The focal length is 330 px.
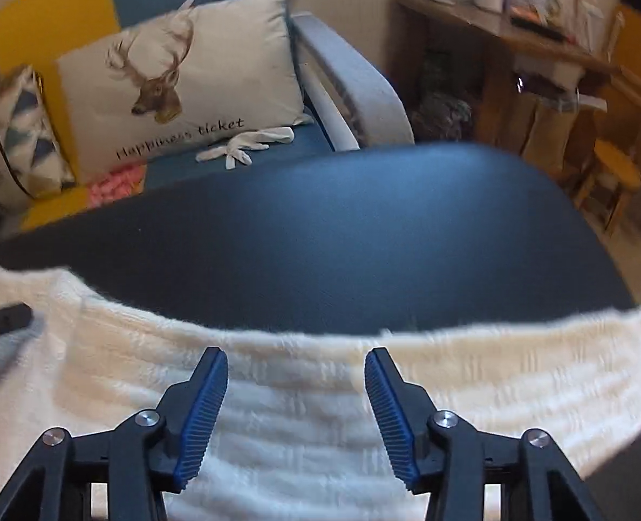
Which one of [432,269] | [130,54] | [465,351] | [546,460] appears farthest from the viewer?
[130,54]

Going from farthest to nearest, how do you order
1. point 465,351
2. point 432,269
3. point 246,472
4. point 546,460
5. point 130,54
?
point 130,54 → point 432,269 → point 465,351 → point 246,472 → point 546,460

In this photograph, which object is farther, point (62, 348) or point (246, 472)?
point (62, 348)

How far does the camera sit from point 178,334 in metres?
0.17

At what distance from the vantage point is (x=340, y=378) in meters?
0.15

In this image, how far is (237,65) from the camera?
1.728 feet

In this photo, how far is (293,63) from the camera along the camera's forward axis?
0.58 meters

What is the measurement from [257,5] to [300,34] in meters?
0.10

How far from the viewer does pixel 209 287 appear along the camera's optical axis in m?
0.20

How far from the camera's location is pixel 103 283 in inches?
8.11

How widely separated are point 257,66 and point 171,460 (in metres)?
0.63

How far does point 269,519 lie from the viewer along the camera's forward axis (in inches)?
4.50

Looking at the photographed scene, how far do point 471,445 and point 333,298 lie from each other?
0.13m

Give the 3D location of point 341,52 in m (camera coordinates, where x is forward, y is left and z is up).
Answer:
(0.450, -0.039, 0.325)

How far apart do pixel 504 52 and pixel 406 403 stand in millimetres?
731

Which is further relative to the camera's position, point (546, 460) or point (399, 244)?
point (399, 244)

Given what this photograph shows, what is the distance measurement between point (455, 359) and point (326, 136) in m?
0.54

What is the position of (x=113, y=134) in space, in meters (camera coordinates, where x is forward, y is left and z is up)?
(0.530, 0.399, 0.252)

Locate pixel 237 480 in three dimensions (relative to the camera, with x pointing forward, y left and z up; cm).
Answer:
(12.7, 3.7, -10.2)

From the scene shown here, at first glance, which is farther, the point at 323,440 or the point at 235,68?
the point at 235,68

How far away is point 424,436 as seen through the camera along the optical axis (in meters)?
0.07

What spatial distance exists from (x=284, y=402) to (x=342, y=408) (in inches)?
1.10

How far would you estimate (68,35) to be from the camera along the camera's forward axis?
0.45 metres
